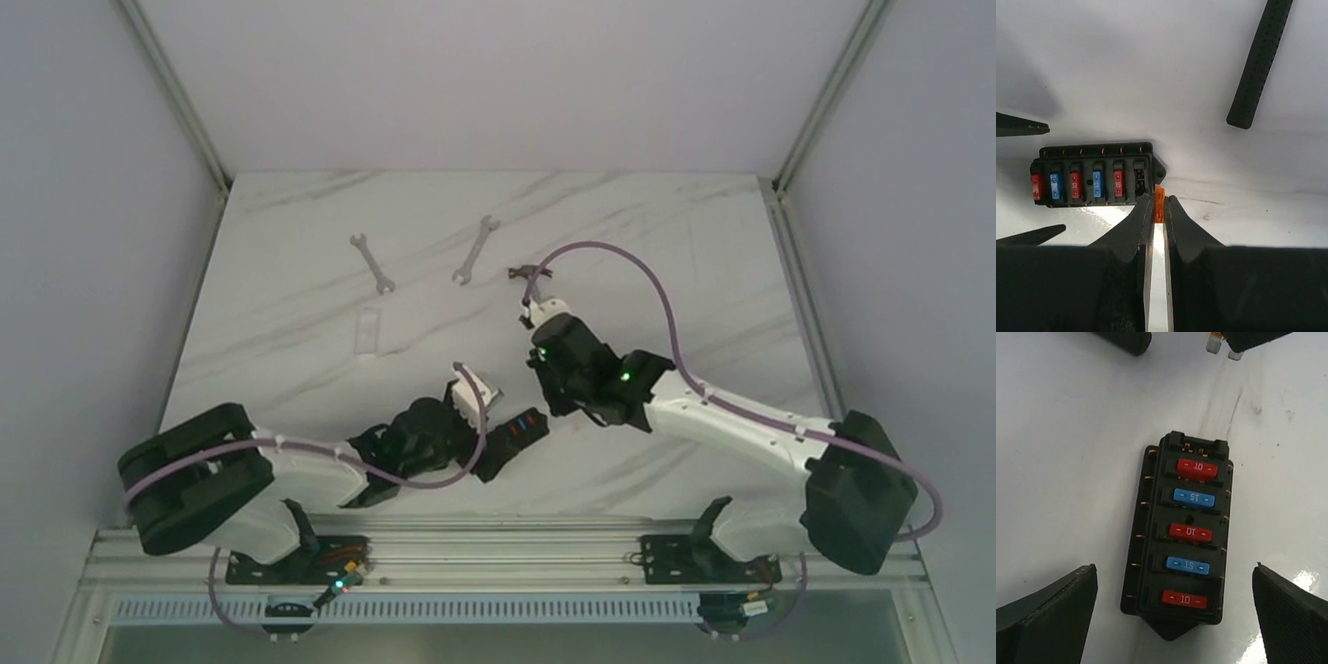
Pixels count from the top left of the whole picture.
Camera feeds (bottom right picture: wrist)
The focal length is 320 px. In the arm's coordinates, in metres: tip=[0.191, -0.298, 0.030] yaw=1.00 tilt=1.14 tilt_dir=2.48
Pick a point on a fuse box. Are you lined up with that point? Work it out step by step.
Fuse box: pixel (1180, 539)
Going straight down, the gripper lands at: (1160, 569)
Offset right in the image ≈ 0.009 m
Offset up in the image ≈ 0.013 m
Image right, in the arm's axes = (cos(yaw), sin(yaw)) = (cos(1.00), sin(1.00)) = (0.540, 0.841)
Image up, in the arm's axes = (-sin(yaw), cos(yaw)) = (-0.841, 0.540)
Move = offset right * image right + offset up * image up = 0.009 * (0.540, 0.841) + 0.013 * (-0.841, 0.540) = (-0.006, 0.015) m
New position = tip + move = (0.191, -0.298) + (-0.006, 0.015) = (0.185, -0.283) m
Length of the move = sqrt((-0.006)^2 + 0.015^2) = 0.016 m
Lined up (within 0.02 m)? 0.016 < 0.02, so yes
